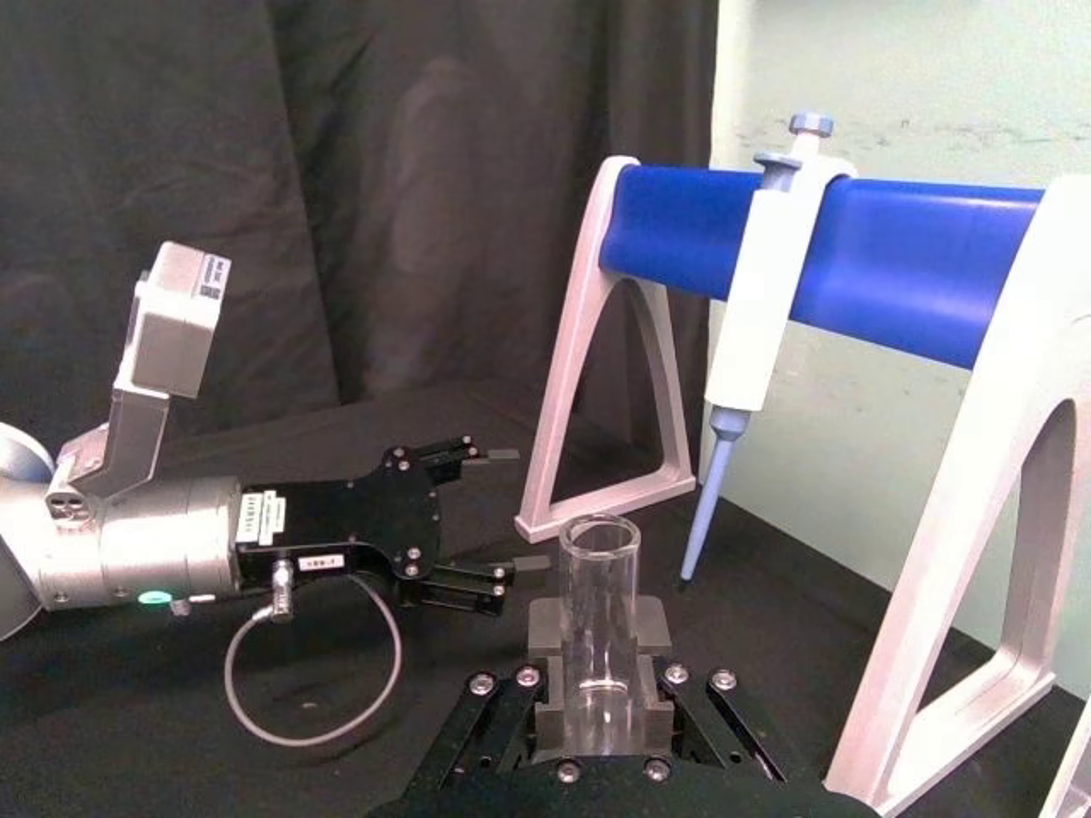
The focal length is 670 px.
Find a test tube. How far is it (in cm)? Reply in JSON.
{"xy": [600, 544], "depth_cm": 14.5}
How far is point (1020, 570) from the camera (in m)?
0.334
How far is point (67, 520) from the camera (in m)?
0.283
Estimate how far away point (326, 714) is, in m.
0.363
